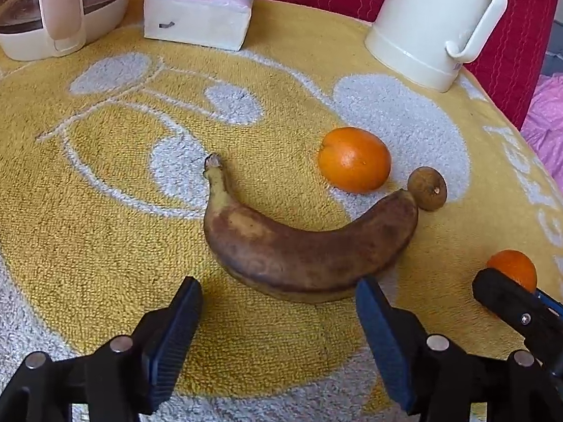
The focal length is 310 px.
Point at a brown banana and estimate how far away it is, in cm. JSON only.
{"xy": [287, 263], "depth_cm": 11.9}
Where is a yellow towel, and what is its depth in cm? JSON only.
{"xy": [39, 197], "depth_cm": 12.5}
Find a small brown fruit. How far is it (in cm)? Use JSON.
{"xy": [426, 183], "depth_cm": 17.7}
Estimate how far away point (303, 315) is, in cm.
12.9
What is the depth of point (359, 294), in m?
0.114
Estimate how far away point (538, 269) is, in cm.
18.6
